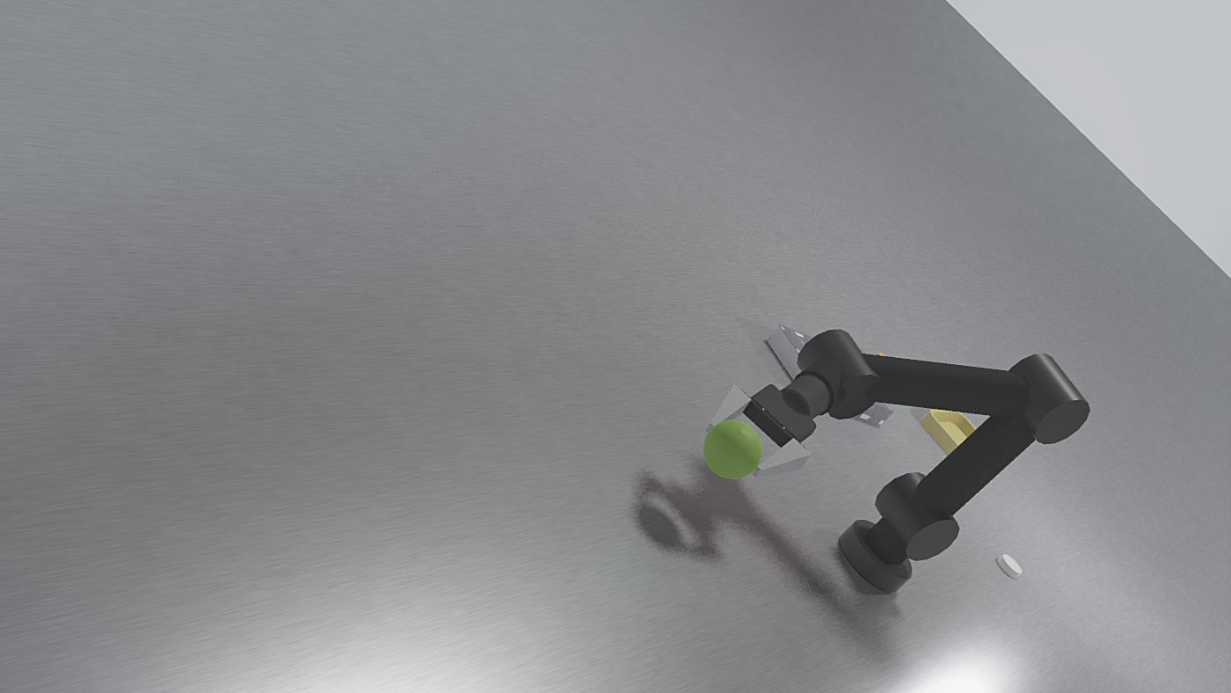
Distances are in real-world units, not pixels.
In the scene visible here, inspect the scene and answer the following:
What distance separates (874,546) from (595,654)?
2.298ft

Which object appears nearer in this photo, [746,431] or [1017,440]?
[746,431]

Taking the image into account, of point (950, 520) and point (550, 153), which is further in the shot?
point (550, 153)

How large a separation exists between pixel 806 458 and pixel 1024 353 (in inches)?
72.00

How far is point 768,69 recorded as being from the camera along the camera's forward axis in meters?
4.263

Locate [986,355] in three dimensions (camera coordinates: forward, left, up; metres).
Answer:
(3.658, -0.745, -0.019)

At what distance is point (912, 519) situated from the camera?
2357 mm

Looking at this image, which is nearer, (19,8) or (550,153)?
(19,8)

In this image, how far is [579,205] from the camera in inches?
107.34

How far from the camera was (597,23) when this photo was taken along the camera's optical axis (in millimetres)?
3561

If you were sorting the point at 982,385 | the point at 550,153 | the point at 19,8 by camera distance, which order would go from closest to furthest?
the point at 19,8
the point at 982,385
the point at 550,153

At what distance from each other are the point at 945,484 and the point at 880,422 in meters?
0.536

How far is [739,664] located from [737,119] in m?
1.929

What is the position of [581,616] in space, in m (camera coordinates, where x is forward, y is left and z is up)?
(1.837, 0.034, -0.272)

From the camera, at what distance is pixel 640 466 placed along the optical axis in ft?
7.186

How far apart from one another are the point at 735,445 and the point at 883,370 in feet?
0.985

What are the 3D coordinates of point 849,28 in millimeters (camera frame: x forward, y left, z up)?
(5413, -696, 944)

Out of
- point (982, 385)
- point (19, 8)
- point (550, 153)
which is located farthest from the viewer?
point (550, 153)

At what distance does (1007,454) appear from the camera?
91.52 inches

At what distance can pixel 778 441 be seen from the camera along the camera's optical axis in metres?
2.196

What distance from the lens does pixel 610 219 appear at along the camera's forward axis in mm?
2771

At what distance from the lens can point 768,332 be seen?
2870 millimetres

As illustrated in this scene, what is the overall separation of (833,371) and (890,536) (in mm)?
257
